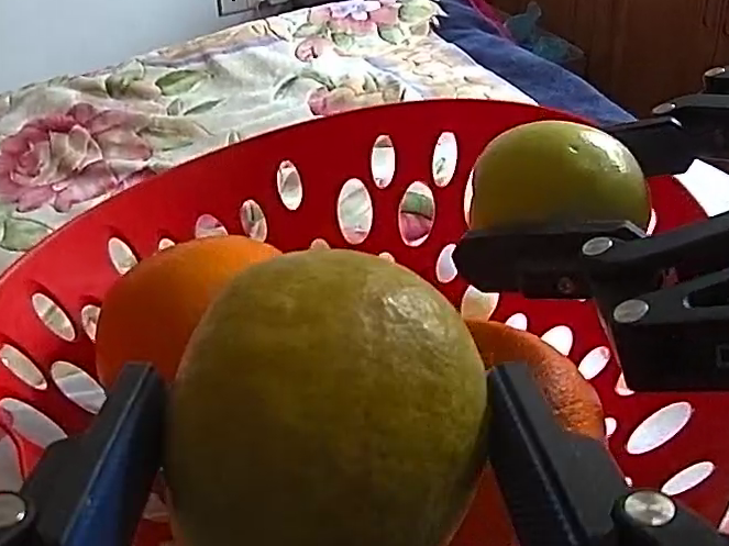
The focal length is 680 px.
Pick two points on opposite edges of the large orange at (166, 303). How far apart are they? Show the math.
Real size ~ 6.1 cm
Edges: (101, 381), (224, 235)
Size in pixels = sqrt((224 - 101)**2 + (381 - 235)**2) = 191 px
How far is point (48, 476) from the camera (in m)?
0.081
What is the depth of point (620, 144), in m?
0.182
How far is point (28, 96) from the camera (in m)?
1.134
